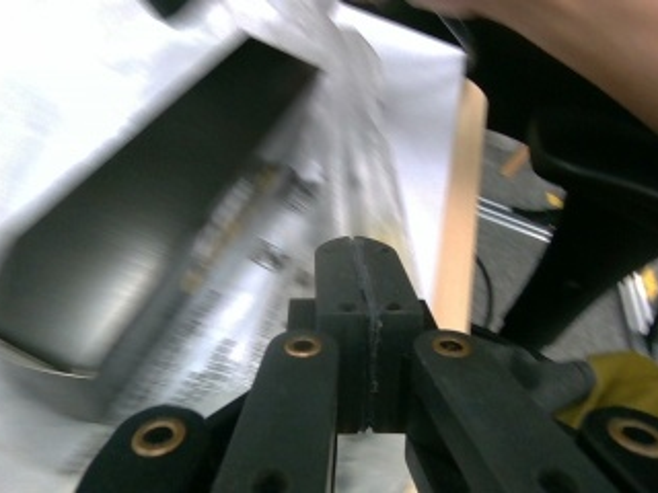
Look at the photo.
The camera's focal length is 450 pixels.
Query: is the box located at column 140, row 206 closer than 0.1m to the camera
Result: No.
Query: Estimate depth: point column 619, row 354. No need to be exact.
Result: Approx. 34cm.
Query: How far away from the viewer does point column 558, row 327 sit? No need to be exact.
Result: Approx. 48cm.
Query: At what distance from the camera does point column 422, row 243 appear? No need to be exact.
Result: Approx. 26cm.
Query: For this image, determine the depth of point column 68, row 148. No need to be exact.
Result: Approx. 22cm.
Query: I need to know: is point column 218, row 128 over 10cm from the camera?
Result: Yes.
